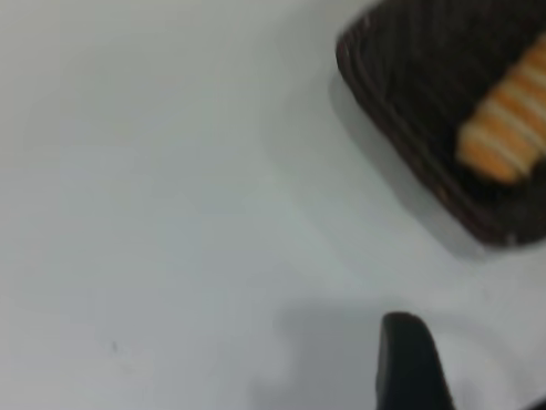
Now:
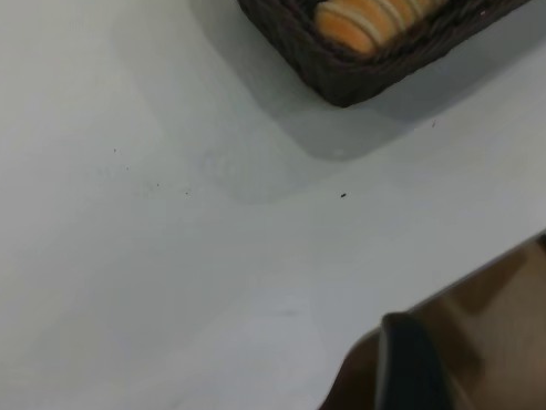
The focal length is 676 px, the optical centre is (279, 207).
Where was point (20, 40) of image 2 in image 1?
[185, 148]
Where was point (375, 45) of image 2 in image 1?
[519, 174]
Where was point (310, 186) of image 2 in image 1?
[454, 286]
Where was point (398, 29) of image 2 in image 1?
[542, 156]
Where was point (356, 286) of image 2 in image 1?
[498, 381]
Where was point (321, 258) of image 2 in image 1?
[467, 356]
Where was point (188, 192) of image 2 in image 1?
[346, 294]
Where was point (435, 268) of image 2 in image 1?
out of view
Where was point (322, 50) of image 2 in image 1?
[474, 223]
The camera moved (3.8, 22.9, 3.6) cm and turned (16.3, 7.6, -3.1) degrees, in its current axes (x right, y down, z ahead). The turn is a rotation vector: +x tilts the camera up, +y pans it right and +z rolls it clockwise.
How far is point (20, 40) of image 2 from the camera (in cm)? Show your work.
Match in image 1: (185, 148)
Lens distortion: small
Corrected for the turn = (185, 148) rotated by (-16.3, -7.6, 3.1) degrees = (87, 336)
Shift in y = 336 - 40 = 296 px
Pixels from centre = 336 - 207 = 129 px
Depth = (focal length * move down - pixels from centre * move ahead) / shift = (676 * 22.9 - 129 * 3.6) / 296 = (15480.4 - 464.4) / 296 = 15016 / 296 = 50.7 cm
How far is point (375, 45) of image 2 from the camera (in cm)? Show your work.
Match in image 1: (519, 174)
Lens distortion: small
Corrected for the turn = (519, 174) rotated by (-16.3, -7.6, 3.1) degrees = (423, 378)
Shift in y = 378 - 45 = 333 px
Pixels from centre = 378 - 207 = 171 px
Depth = (focal length * move down - pixels from centre * move ahead) / shift = (676 * 22.9 - 171 * 3.6) / 333 = (15480.4 - 615.6) / 333 = 14864.8 / 333 = 44.6 cm
